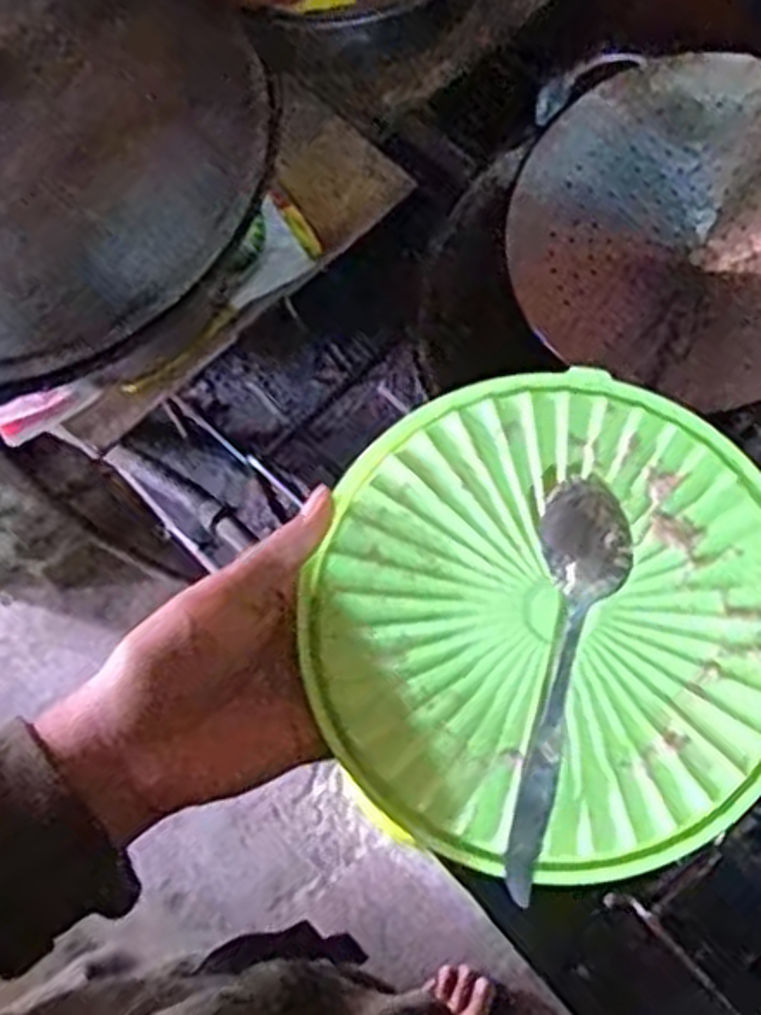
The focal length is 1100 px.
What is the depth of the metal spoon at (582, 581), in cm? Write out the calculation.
Edges: (571, 478), (528, 904)
Physical size across the view ≈ 16.9 cm
Size in the image = √((571 − 528)² + (904 − 478)²) = 428 px
Depth = focal length × physical size / size in the image = 1100 × 16.9 / 428 = 43.4 cm
